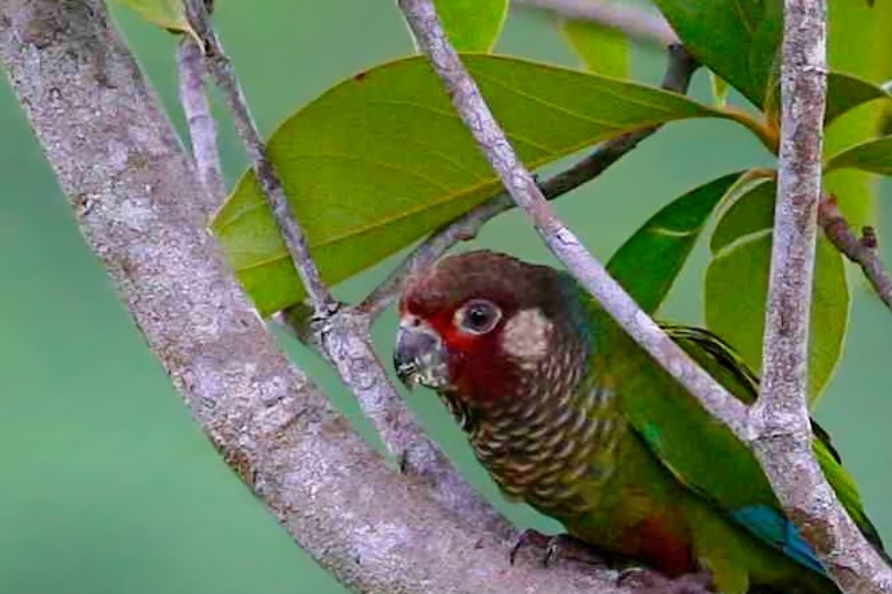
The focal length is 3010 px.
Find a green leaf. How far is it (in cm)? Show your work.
Location: (413, 159)
Opposite edges: (219, 233), (701, 105)
Size in the image = √((701 − 219)² + (233 − 105)²) = 499 px
Real size ≈ 11.0 cm
Depth = focal length × real size / size in the image = 3010 × 11.0 / 499 = 66.4 cm
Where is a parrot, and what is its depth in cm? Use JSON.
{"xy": [625, 449], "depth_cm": 78.2}
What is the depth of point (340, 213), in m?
0.676
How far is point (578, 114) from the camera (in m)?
0.654
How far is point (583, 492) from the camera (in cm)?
78.1
